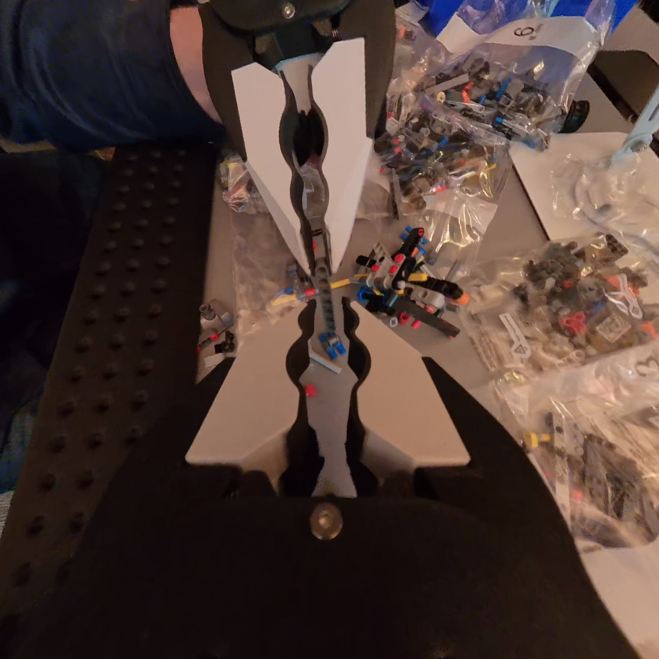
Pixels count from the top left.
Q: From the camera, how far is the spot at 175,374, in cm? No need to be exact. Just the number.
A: 19
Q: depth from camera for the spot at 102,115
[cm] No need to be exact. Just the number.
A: 25
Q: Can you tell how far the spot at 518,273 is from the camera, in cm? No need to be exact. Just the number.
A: 25
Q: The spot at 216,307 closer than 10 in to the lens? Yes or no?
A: yes
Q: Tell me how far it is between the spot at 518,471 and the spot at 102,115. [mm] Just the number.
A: 381
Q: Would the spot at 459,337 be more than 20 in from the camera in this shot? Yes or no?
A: no
